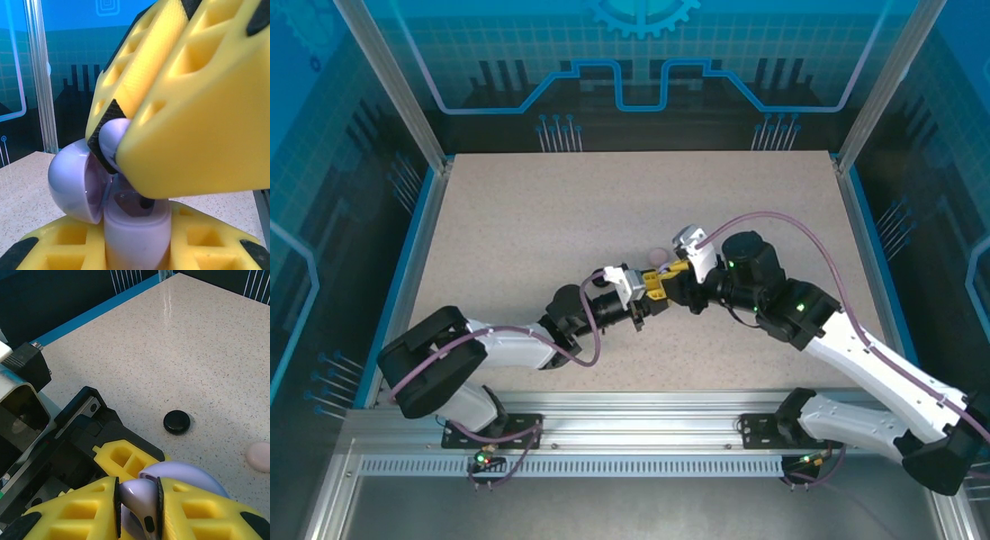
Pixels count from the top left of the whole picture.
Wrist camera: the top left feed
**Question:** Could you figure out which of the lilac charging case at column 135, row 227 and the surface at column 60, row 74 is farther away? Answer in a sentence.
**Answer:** I'd go with the surface at column 60, row 74.

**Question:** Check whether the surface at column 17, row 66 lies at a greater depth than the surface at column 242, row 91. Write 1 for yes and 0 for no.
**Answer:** 1

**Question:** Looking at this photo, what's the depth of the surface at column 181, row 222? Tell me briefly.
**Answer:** About 0.070 m.

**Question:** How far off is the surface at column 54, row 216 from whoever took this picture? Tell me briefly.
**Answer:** Looks like 0.451 m.

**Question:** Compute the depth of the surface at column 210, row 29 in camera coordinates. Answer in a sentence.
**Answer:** Its depth is about 0.046 m.

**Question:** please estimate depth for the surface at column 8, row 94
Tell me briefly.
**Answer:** About 0.666 m.

